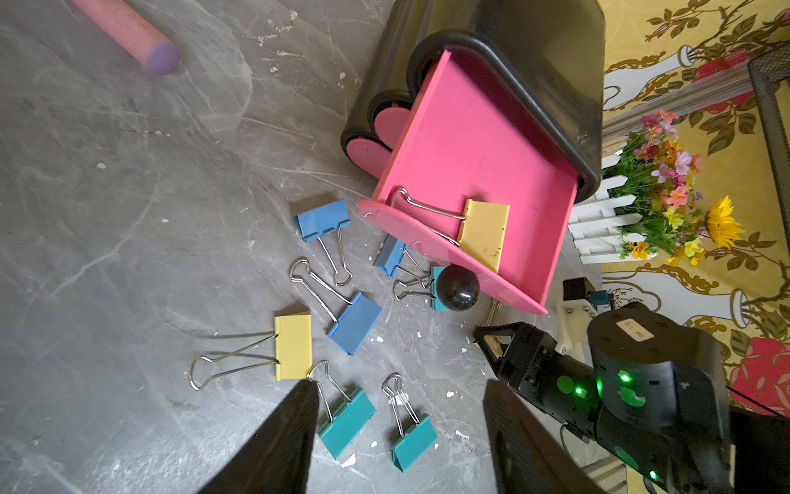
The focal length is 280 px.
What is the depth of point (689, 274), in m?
0.571
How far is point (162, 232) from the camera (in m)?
0.209
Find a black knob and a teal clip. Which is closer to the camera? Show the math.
Black knob: at (456, 282), depth ≈ 18.7 cm
Teal clip: at (344, 424), depth ≈ 25.2 cm
Comparison: 18.7 < 25.2
Closer: black knob
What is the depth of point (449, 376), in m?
0.349
